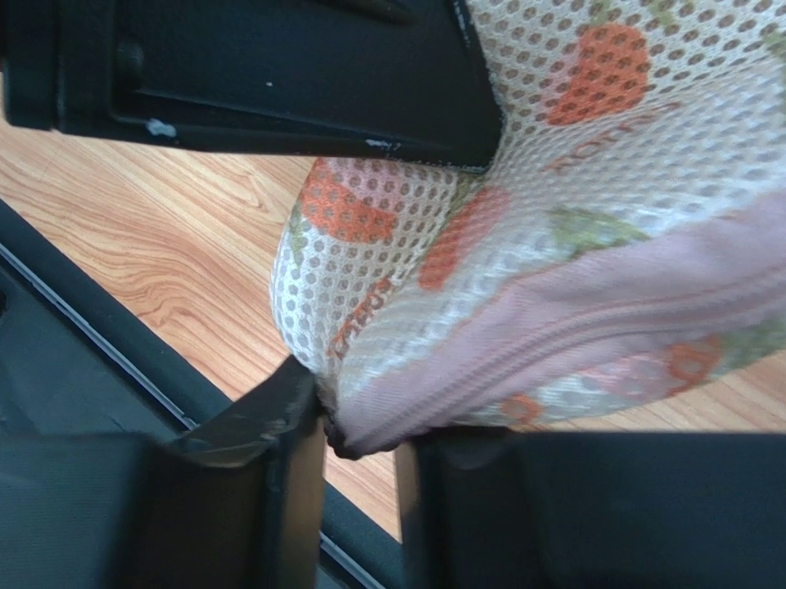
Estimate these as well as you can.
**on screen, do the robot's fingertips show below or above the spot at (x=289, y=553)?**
Above

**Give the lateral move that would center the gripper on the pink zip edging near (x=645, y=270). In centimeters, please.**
Right 3.8 cm

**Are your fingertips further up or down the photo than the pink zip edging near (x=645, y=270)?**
Down

